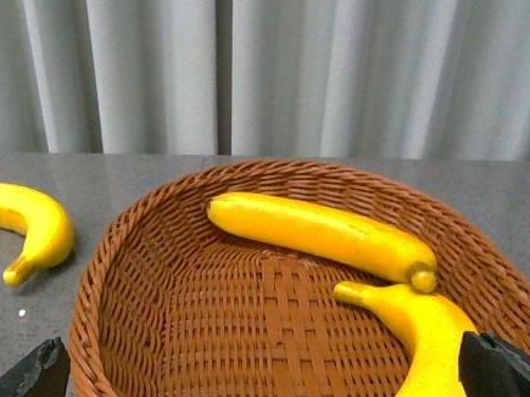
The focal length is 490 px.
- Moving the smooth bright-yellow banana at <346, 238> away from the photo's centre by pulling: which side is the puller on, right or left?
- right
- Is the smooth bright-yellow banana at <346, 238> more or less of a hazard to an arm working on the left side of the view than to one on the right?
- less
